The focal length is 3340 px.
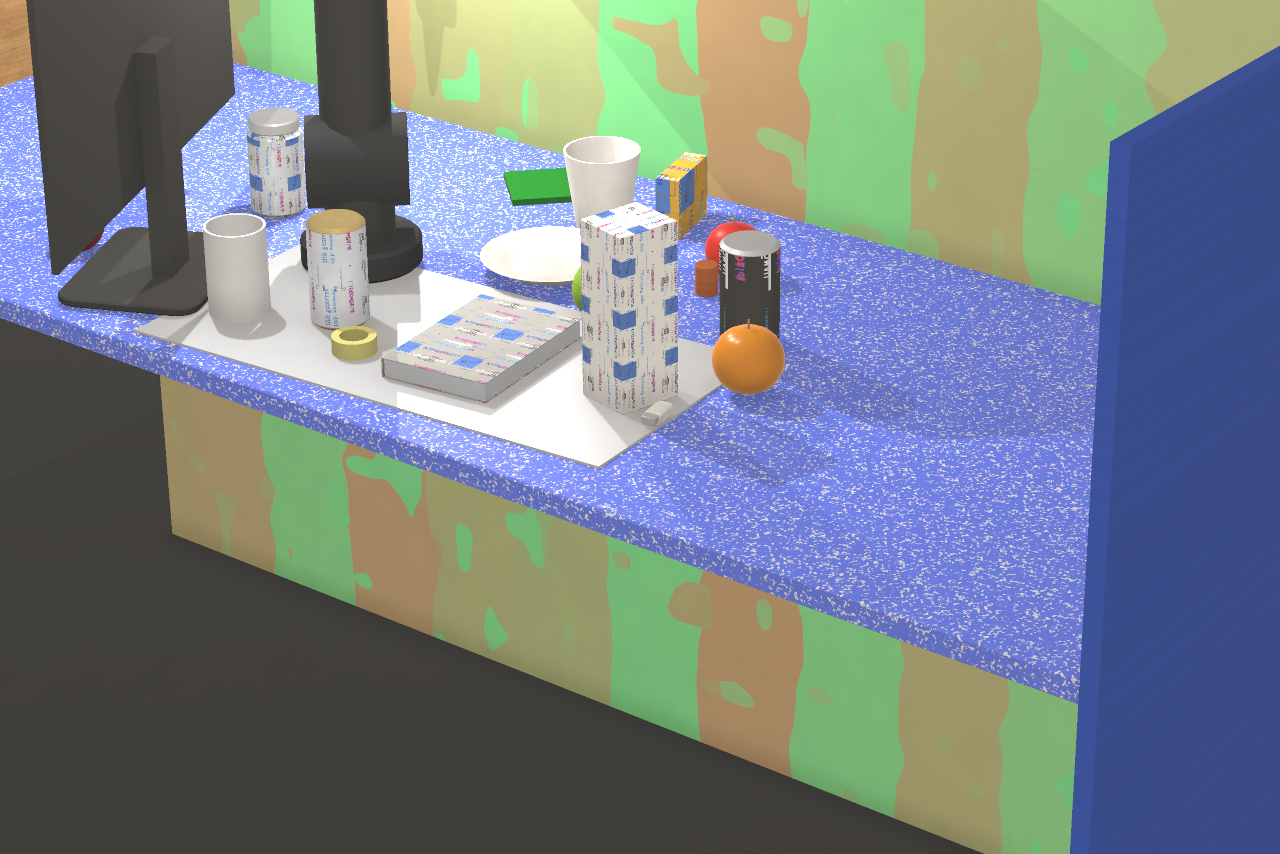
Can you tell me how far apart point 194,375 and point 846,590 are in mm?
854

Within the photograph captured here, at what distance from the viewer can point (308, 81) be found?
443.0cm

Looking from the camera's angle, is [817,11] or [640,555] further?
[640,555]

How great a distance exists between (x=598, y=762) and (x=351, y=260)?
970 millimetres

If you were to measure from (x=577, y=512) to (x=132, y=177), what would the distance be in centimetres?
73.9

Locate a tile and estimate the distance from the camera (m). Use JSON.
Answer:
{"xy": [538, 186], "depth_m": 4.074}

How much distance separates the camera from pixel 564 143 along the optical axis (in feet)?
13.72

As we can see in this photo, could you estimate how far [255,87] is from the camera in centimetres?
441.9

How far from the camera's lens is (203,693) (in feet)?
14.89

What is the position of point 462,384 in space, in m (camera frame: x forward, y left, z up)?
(3.547, 0.188, 0.045)

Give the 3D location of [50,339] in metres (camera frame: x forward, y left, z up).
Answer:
(5.586, 0.985, 0.146)

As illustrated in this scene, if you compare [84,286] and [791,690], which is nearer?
[84,286]

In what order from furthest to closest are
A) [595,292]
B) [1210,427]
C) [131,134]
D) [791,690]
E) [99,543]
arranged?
[99,543] → [791,690] → [131,134] → [595,292] → [1210,427]

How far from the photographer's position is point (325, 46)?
376.3 cm

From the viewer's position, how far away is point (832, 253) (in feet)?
12.79

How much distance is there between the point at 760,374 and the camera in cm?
351.4

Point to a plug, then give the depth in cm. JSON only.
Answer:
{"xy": [657, 413], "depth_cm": 347.9}

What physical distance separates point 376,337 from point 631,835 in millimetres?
876

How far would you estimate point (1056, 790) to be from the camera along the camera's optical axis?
4057 mm
